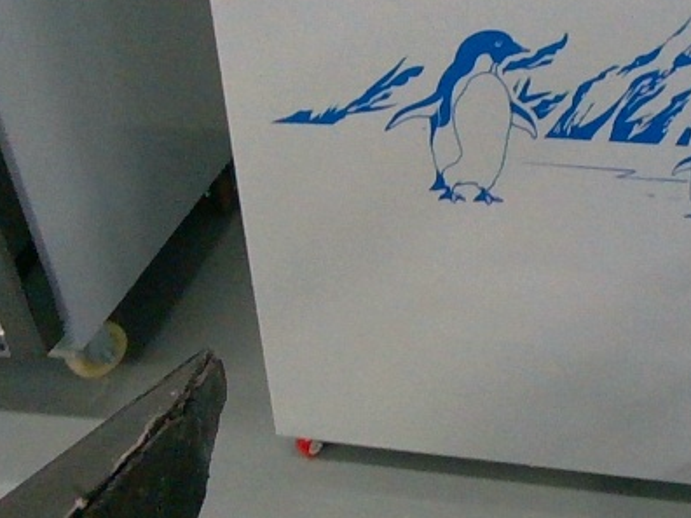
If the gripper moves 500 mm in the direction it points, is it still short of the fridge near 609,103, or not? Write 1 for yes and 0 for no.

0

Say whether the arm needs to shift left or right to align with the fridge near 609,103.

The fridge near 609,103 lies to the gripper's right.

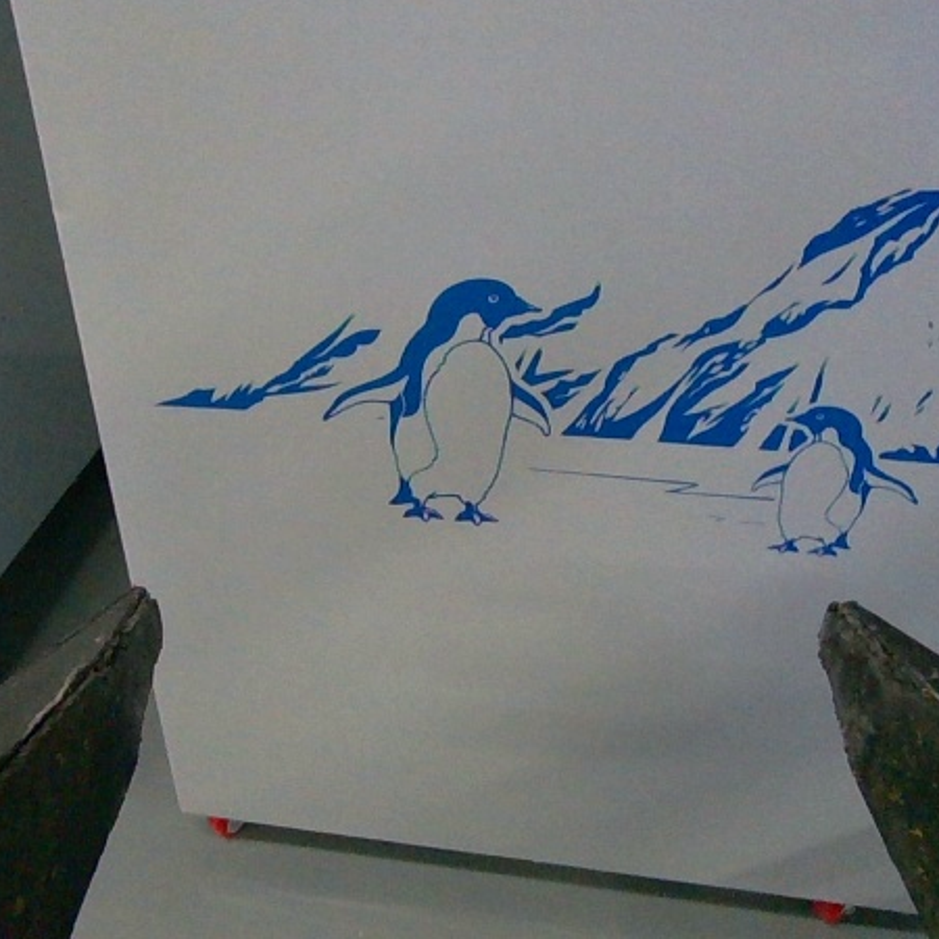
If the gripper moves 110 mm in the direction it points, is it still short of the fridge near 574,311, or not? Write 1 for yes and 0 for no.

1

Say whether the arm needs to shift left or right to align with the fridge near 574,311.

The fridge near 574,311 lies to the gripper's right.

